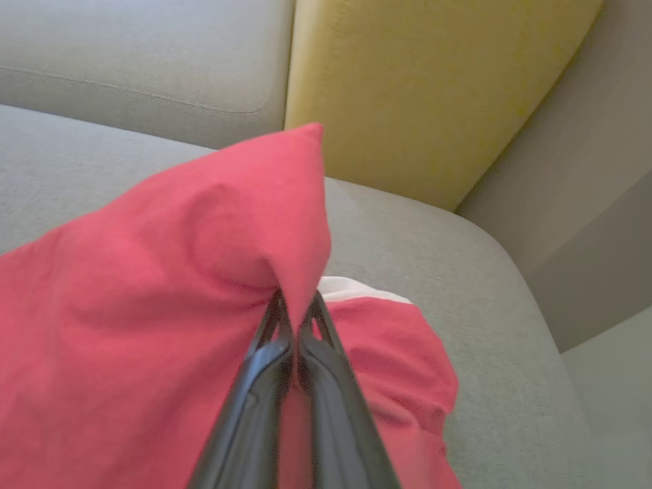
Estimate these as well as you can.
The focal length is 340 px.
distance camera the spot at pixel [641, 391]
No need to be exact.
About 51 centimetres.
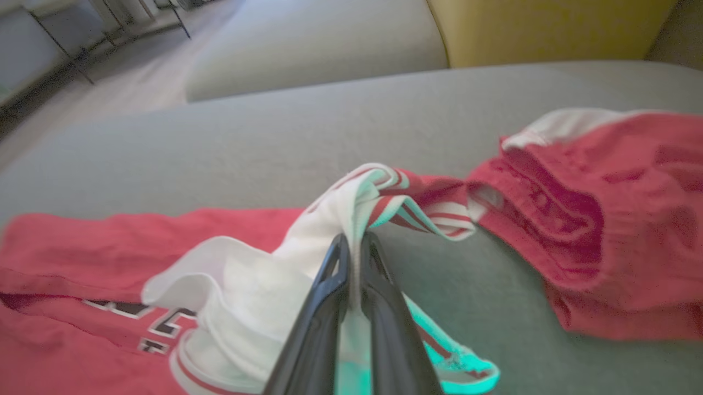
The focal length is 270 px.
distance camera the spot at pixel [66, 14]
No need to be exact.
About 177 centimetres.
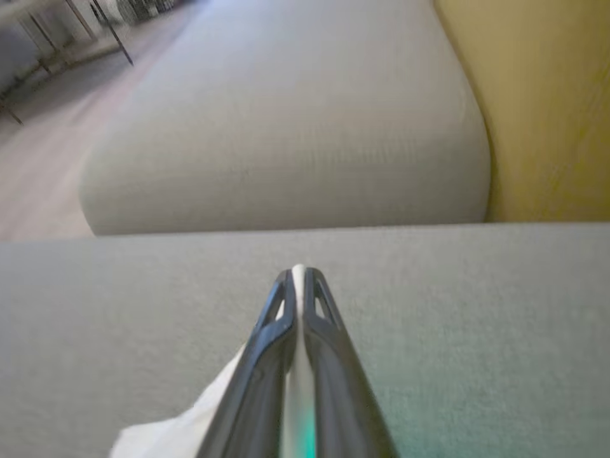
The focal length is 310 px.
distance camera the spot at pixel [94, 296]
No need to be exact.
About 22 centimetres.
